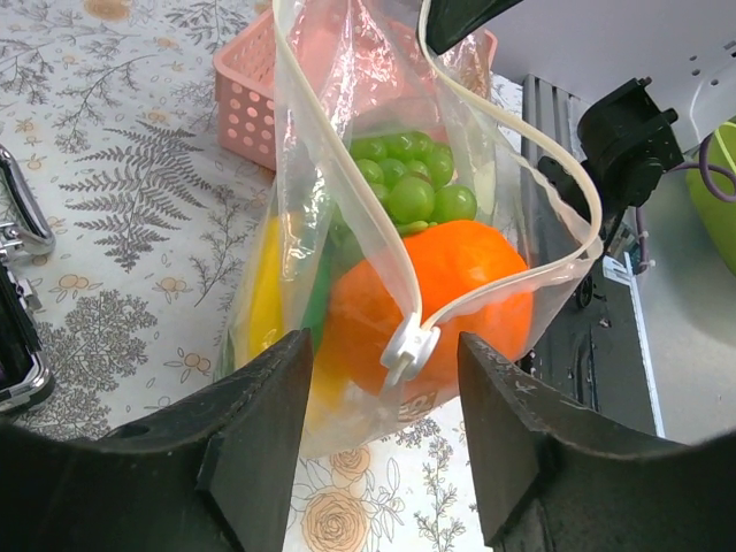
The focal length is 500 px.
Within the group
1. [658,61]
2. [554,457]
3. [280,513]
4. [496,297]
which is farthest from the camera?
[658,61]

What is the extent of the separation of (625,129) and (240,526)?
17.93 inches

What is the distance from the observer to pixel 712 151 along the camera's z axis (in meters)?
0.622

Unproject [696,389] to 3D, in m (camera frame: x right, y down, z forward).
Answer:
(0.312, 0.108, 0.451)

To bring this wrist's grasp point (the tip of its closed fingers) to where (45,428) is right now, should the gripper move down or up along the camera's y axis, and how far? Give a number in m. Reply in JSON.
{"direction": "down", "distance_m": 0.063}

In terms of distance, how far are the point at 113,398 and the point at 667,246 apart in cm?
59.8

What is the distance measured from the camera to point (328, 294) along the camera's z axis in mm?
169

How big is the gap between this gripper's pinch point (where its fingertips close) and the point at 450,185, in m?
0.088

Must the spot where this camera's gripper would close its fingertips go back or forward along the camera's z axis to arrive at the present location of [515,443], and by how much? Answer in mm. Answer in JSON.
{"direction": "back", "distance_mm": 70}

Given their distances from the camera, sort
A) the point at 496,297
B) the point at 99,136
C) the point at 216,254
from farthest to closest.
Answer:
1. the point at 99,136
2. the point at 216,254
3. the point at 496,297

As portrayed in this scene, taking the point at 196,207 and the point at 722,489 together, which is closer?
the point at 722,489

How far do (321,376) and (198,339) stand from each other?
18.1 centimetres

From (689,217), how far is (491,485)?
2.258 ft

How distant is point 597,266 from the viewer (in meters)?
0.502

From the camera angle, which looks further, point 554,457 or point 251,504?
point 251,504

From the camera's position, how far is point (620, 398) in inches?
16.26

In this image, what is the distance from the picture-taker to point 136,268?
34.9cm

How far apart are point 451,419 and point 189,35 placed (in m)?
0.468

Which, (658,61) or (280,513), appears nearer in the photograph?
(280,513)

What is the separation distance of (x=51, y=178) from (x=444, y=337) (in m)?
0.347

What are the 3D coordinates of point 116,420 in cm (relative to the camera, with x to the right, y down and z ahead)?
(-14.4, 8.3, 28.8)

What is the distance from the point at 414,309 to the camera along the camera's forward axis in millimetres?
133

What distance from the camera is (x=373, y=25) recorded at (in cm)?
21.6

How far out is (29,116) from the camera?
0.398 m

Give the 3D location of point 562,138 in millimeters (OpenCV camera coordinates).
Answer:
(266, -187, 662)

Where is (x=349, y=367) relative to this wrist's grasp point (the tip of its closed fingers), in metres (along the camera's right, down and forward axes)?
(-0.011, 0.011, 0.020)

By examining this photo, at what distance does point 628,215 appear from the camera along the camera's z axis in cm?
59.0
